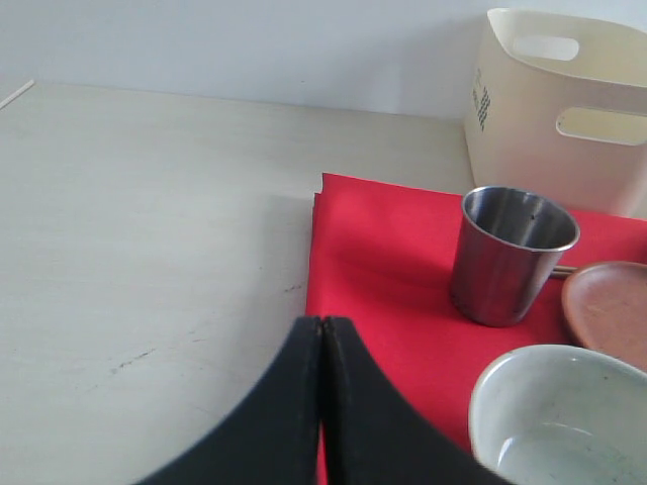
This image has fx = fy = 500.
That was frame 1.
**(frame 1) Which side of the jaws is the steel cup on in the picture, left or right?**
right

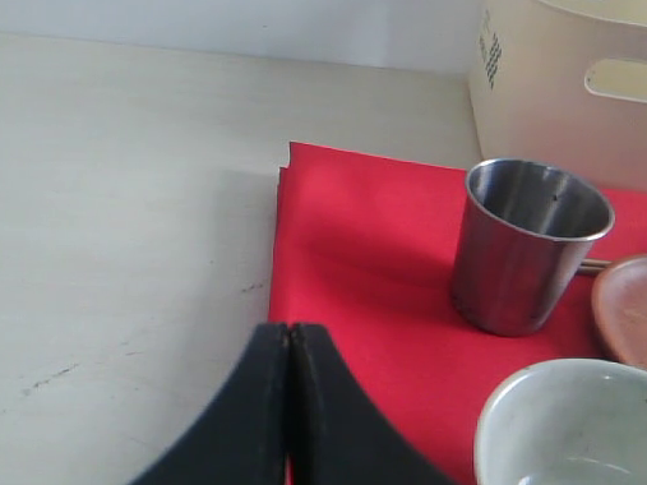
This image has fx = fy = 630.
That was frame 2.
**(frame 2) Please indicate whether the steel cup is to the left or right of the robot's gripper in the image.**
right

